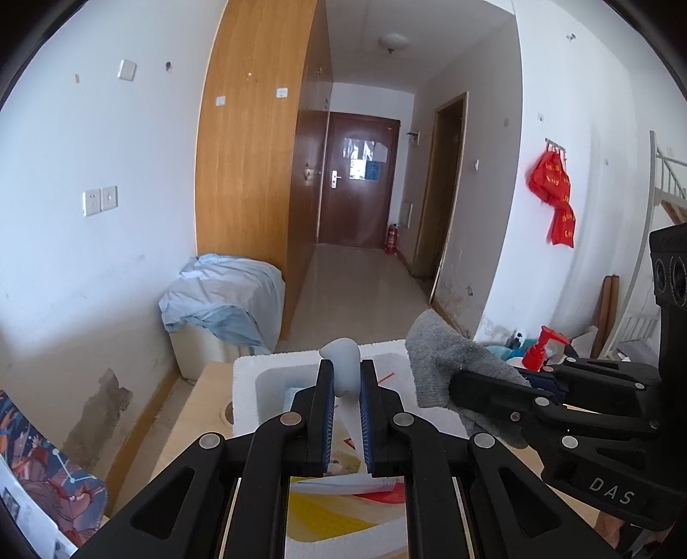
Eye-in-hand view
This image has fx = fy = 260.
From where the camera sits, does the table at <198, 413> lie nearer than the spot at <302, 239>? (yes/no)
Yes.
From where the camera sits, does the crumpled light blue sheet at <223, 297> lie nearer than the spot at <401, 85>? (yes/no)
Yes.
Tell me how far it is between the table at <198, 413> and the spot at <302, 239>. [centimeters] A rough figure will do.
roughly 194 cm
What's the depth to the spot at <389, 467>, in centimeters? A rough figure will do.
7 cm, roughly.
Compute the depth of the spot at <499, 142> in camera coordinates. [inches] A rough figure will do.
It's 51 in away.
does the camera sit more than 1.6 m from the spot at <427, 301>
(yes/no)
Yes.
